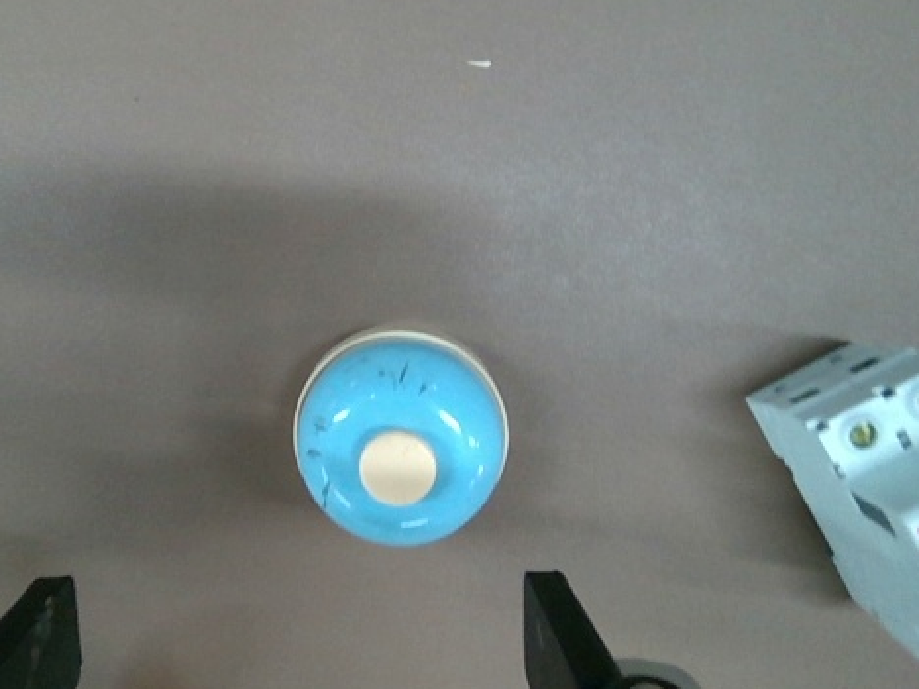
Q: Judged from the camera's view, is the sentence 'the grey circuit breaker is not on the gripper's left' true or false?
A: True
Q: With respect to the grey circuit breaker, does a rightward slide of the gripper in the camera image move it toward it or away from it?
A: Toward it
